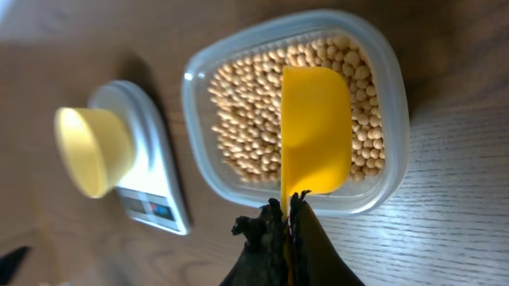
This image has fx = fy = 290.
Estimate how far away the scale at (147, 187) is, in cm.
41.1
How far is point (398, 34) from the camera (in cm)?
19.4
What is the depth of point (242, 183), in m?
0.226
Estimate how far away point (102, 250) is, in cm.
65.9
